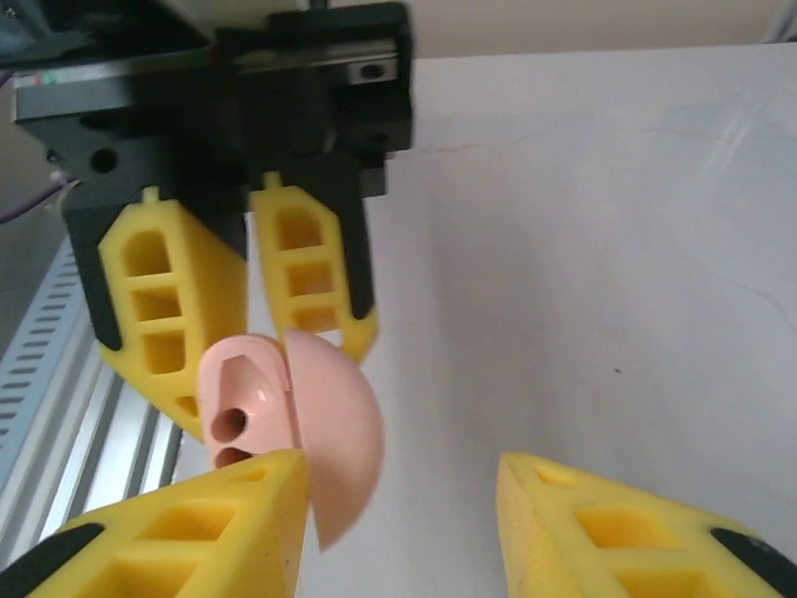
end effector tip to the case at (243, 405) distance: 4.2 cm
